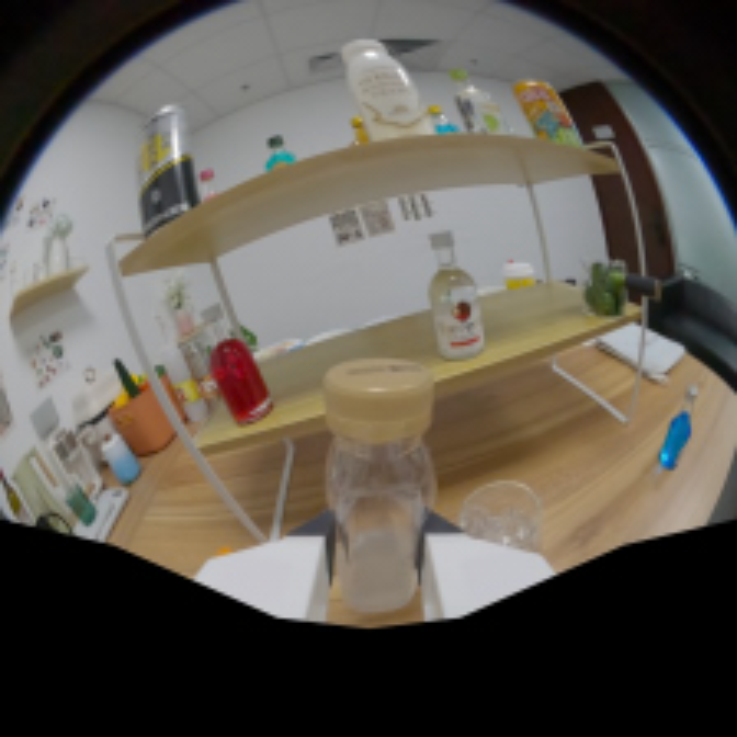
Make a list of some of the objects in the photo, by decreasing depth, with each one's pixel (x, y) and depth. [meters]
- white bottle: [172, 363]; 0.601 m
- terracotta plant pot: [143, 426]; 0.519 m
- red liquid bottle: [235, 373]; 0.205 m
- clear drinking glass: [508, 511]; 0.193 m

